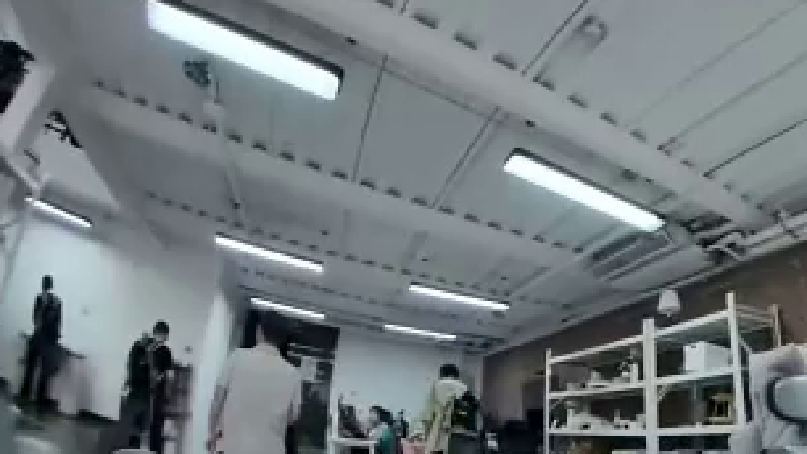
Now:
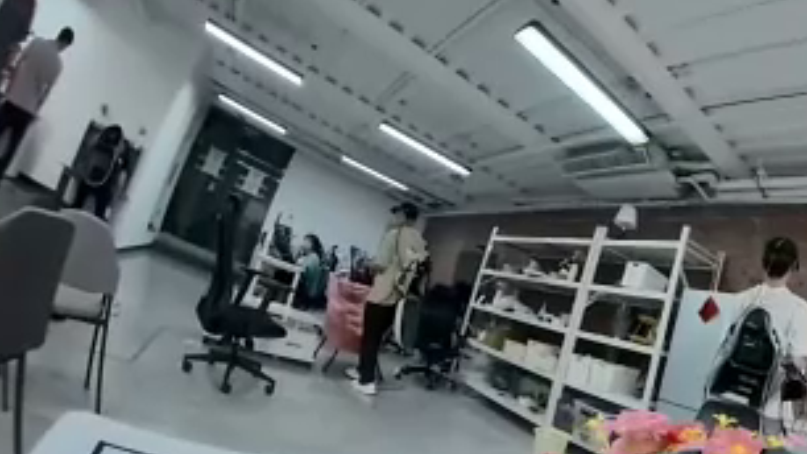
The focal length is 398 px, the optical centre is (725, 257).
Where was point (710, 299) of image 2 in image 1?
[777, 357]
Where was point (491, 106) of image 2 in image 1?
[507, 239]
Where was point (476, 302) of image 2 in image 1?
[551, 427]
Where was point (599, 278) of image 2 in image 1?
[662, 370]
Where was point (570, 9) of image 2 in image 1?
[547, 126]
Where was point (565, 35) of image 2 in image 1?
[551, 152]
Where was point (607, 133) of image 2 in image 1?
[623, 228]
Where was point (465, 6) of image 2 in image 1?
[450, 155]
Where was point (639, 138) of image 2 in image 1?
[655, 223]
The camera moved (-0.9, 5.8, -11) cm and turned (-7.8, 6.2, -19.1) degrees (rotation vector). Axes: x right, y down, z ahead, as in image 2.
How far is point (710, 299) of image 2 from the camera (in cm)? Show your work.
In image 1: (777, 357)
Lens distortion: small
Without the rotation = (777, 357) rotated by (7.8, -6.2, 19.1) degrees = (708, 306)
Parallax in y = 306 − 299 = 7 px, too small to triangulate
Depth ≈ 297.2 cm
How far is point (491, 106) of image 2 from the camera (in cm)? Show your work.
In image 1: (507, 239)
Lens distortion: too large to triangulate
Depth ≈ 353.3 cm
